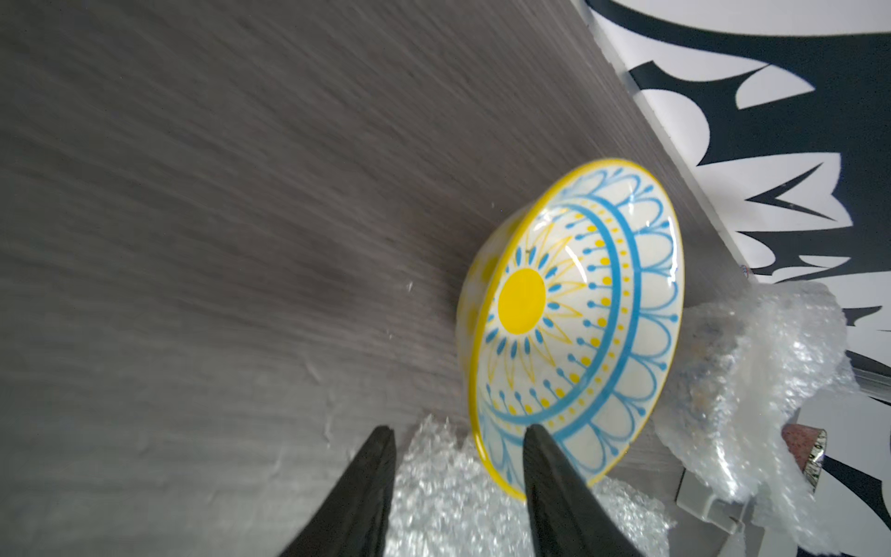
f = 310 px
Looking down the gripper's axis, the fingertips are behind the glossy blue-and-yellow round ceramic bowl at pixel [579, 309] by seven centimetres.
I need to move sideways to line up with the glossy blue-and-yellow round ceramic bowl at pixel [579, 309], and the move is seven centimetres to the right.
